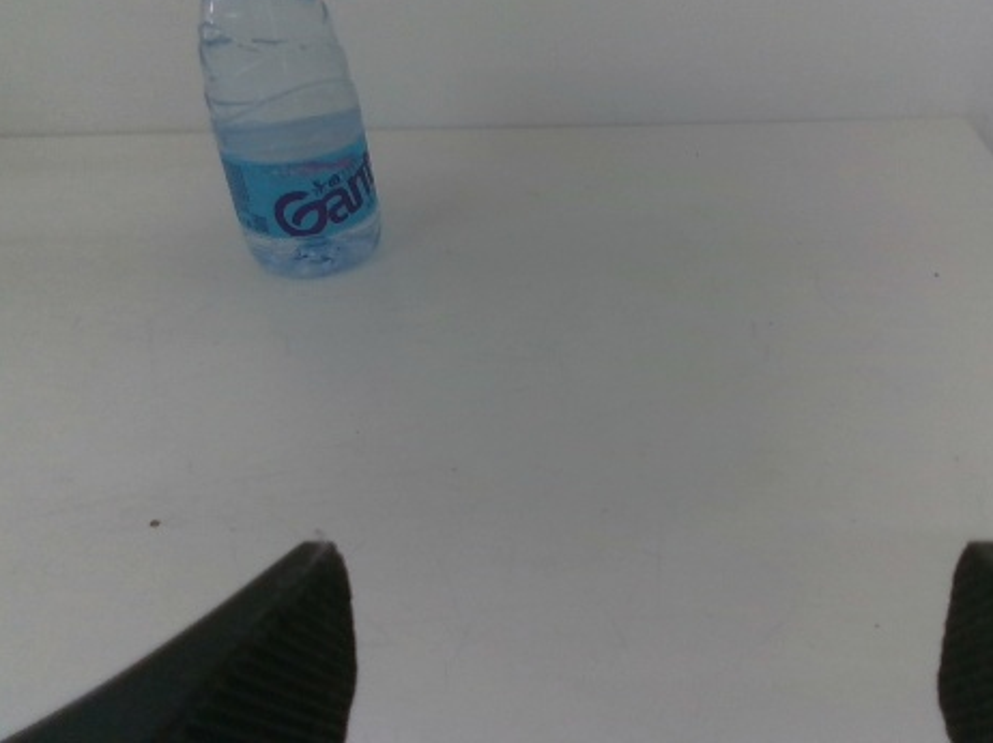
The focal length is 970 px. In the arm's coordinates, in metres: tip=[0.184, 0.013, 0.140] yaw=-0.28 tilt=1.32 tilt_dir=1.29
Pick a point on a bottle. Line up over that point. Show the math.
Bottle: pixel (280, 89)
Where the gripper would land: below the image
Gap right in the image ≈ -0.146 m
Gap up in the image ≈ 0.336 m
Image right, in the arm's axes = (cos(yaw), sin(yaw)) = (cos(-0.28), sin(-0.28)) = (0.961, -0.276)
Image up, in the arm's axes = (-sin(yaw), cos(yaw)) = (0.276, 0.961)
Move = gap right · image right + gap up · image up = -0.146 · (0.961, -0.276) + 0.336 · (0.276, 0.961) = (-0.048, 0.363) m
New position = tip + move = (0.184, 0.013) + (-0.048, 0.363) = (0.136, 0.376) m
Length of the move = √((-0.048)² + 0.363²) = 0.366 m
Lined up to begin with (within 0.02 m)? 0.366 ≥ 0.02, so no
